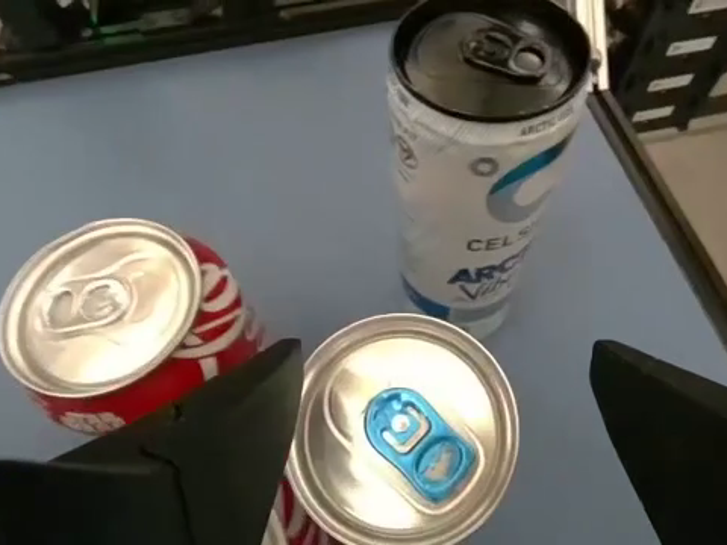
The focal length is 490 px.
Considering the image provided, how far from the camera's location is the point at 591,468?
0.754 ft

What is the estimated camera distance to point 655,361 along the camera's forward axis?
0.089m

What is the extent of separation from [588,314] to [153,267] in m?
0.220

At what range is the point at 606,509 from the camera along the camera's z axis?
0.726 feet

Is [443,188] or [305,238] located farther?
[305,238]

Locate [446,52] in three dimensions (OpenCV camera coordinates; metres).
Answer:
(0.023, -0.060, 0.132)

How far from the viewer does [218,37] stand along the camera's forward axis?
0.381 metres

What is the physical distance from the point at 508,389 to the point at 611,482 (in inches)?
6.15

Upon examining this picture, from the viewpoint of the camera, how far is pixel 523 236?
17.6 centimetres

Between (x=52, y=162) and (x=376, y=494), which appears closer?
(x=376, y=494)

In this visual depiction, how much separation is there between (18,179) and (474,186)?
0.320 metres

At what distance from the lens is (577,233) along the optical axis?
285 millimetres

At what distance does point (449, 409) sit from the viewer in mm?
117

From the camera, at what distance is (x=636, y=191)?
11.68 inches

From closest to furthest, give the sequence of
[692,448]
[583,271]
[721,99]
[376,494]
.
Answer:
1. [692,448]
2. [376,494]
3. [583,271]
4. [721,99]

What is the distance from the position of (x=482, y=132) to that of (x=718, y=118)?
5.523 feet

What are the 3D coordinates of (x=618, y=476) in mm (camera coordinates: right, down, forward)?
(125, 100, 228)

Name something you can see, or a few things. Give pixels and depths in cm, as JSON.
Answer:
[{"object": "slim blue-tabbed can", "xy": [402, 420], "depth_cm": 11.5}, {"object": "red Coca-Cola can", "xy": [112, 324], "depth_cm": 13.6}, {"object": "white can", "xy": [482, 158], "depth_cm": 13.5}]
